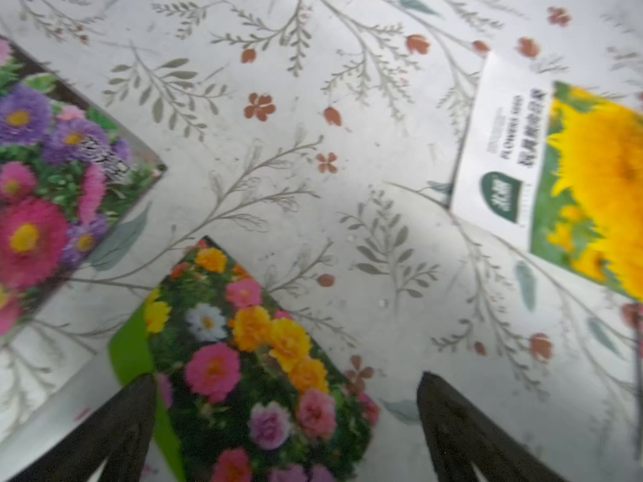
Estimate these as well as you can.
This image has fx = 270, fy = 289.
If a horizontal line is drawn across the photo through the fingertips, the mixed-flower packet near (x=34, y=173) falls above it.
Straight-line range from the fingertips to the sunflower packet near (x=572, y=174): 18.8 cm.
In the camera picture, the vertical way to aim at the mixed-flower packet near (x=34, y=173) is up.
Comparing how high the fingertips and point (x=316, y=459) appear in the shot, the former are higher.
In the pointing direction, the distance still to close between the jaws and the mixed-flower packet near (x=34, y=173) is 5.7 cm.
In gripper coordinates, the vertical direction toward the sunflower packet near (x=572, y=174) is up.
